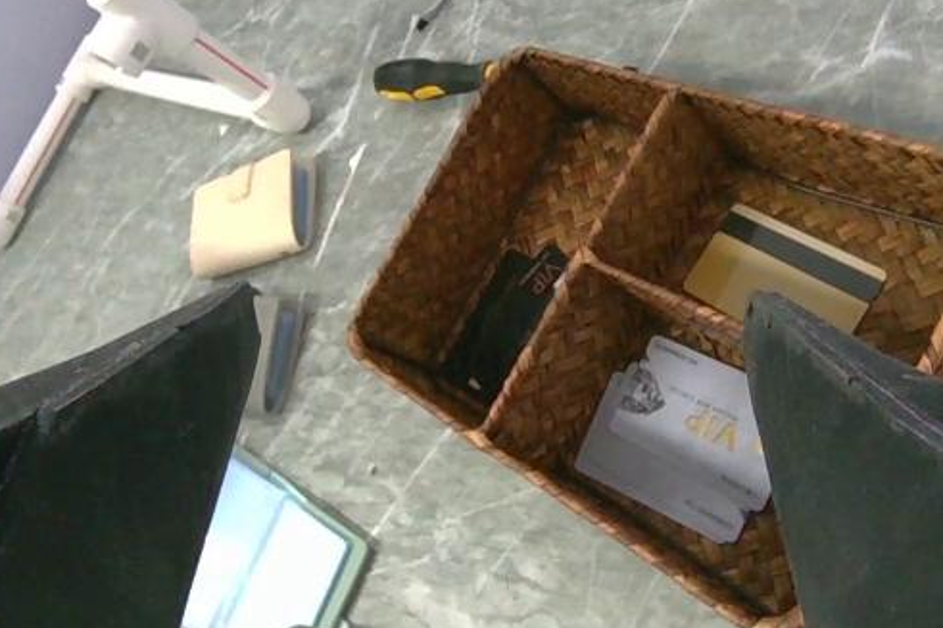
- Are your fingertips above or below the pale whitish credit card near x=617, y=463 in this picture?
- above
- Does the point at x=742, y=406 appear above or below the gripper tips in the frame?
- below
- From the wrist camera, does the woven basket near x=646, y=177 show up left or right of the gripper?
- right
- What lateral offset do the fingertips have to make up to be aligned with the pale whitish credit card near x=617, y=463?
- 0.050m right
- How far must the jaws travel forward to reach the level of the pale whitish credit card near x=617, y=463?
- 0.084m
